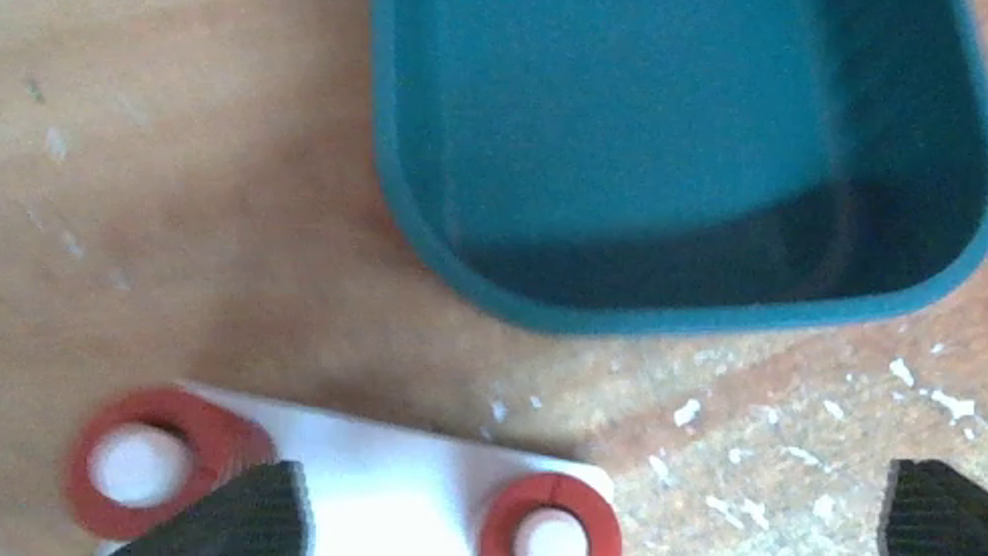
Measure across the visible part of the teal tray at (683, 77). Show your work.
Real size ≈ 16.2 cm
Edges: (375, 31), (972, 31)
Size in pixels = 972 − 375 = 597 px
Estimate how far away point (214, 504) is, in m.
0.08
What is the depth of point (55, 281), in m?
0.22
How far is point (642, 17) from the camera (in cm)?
27.6
